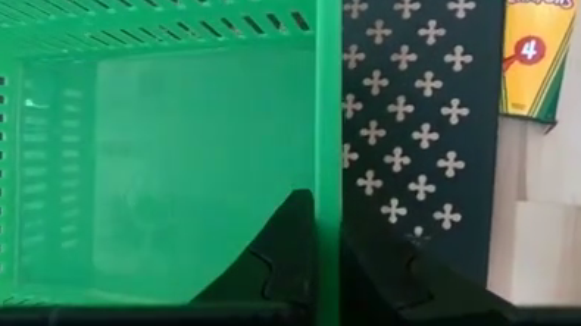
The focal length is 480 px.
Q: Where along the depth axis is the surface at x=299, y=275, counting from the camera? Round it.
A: 0.07 meters
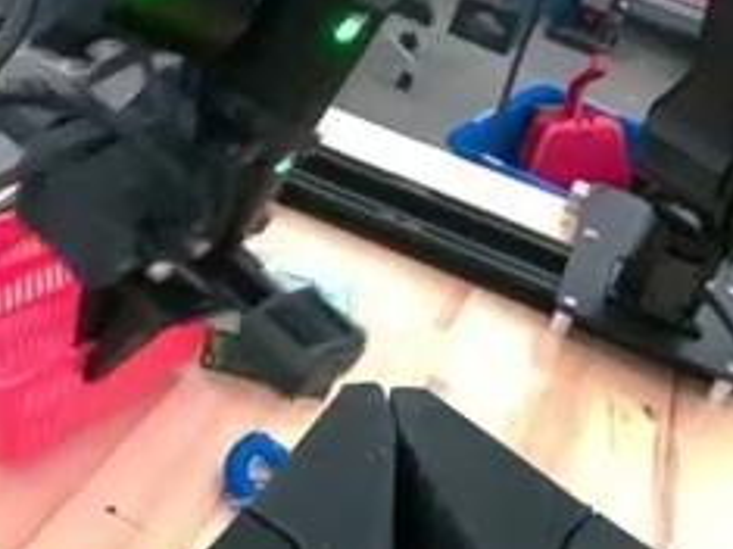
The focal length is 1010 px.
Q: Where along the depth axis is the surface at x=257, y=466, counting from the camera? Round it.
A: 0.48 meters
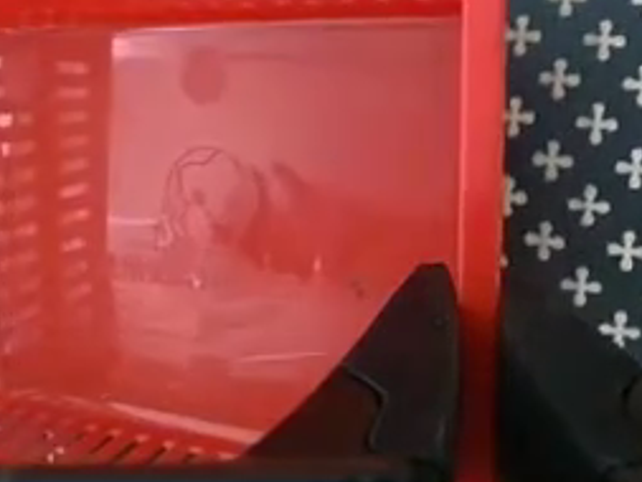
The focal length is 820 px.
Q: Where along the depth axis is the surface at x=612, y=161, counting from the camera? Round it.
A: 0.15 meters
